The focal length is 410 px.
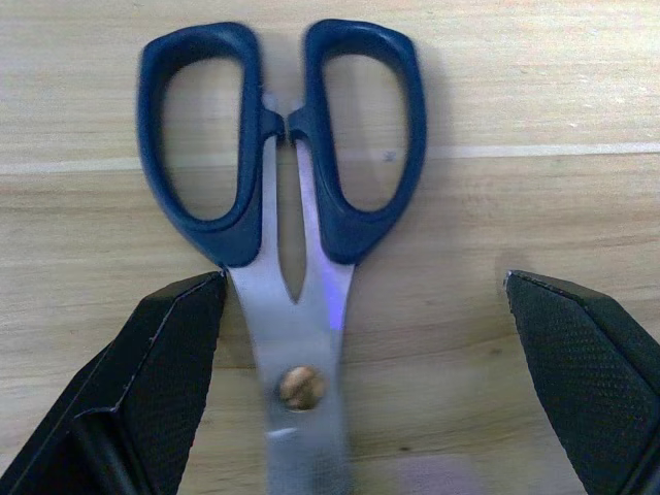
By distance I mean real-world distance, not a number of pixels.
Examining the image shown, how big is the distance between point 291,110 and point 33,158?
74mm

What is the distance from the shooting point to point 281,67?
12.4 centimetres

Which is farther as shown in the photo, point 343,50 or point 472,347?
point 343,50

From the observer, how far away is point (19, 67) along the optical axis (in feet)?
0.397

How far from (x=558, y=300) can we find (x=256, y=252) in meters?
0.068

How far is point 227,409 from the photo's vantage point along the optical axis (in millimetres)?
94

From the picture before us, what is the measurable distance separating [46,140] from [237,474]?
104 millimetres

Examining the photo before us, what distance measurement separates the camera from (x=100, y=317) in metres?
0.099

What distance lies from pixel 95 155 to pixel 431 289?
99 mm

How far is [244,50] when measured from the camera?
115mm

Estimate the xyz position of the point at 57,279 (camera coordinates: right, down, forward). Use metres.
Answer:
(-0.069, 0.008, 0.102)

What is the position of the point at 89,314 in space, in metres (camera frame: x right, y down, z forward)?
(-0.059, 0.016, 0.100)

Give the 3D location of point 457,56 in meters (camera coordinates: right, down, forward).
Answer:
(0.042, -0.063, 0.130)

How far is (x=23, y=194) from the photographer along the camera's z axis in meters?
0.109

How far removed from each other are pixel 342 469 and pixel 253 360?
32 mm

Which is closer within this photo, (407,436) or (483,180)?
(407,436)

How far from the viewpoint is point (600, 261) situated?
110mm

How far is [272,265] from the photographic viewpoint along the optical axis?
101mm

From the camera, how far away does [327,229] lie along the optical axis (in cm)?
10.2

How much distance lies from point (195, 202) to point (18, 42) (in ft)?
0.269
